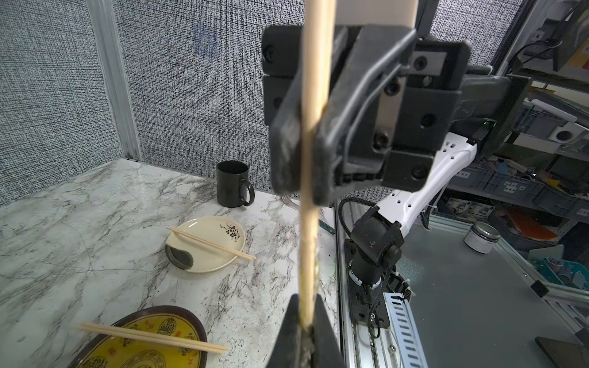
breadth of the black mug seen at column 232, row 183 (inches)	3
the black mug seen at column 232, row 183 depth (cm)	51
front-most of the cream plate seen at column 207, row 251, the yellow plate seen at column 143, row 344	yellow plate
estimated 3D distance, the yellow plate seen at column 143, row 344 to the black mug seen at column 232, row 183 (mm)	316
